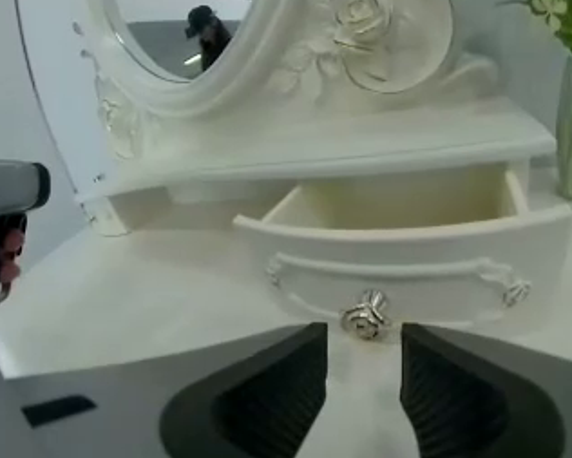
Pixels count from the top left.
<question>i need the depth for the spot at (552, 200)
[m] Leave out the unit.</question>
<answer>0.169</answer>
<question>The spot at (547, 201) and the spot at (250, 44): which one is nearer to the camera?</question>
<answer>spot at (547, 201)</answer>
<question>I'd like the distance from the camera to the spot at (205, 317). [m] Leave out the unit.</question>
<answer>0.240</answer>
